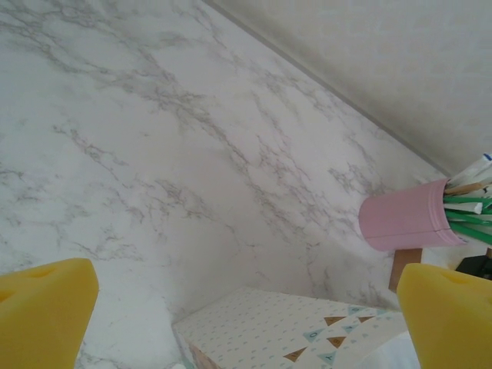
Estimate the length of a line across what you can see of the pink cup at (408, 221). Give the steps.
Physical span ≈ 9.7 cm
Edges: (400, 190), (415, 248)
Span in the image = √((415 - 400)² + (248 - 190)²) = 60 px
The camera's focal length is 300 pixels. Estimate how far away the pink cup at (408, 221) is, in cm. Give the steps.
Distance = focal length · physical span / span in the image = 300 · 9.7 / 60 = 48.5 cm
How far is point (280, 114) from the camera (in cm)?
53.6
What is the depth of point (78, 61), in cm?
40.1
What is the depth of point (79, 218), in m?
0.357
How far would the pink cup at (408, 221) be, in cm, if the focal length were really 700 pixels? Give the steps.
Distance = focal length · physical span / span in the image = 700 · 9.7 / 60 = 113.2 cm
